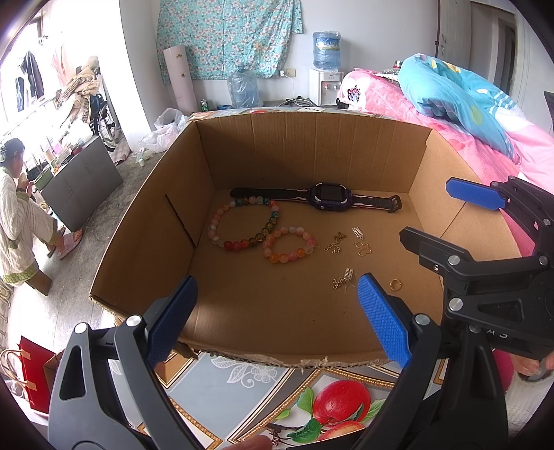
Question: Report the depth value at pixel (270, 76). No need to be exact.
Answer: 69 inches.

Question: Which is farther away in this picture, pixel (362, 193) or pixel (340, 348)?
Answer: Pixel (362, 193).

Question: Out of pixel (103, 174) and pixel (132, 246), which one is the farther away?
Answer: Pixel (103, 174).

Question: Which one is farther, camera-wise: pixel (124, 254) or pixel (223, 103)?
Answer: Pixel (223, 103).

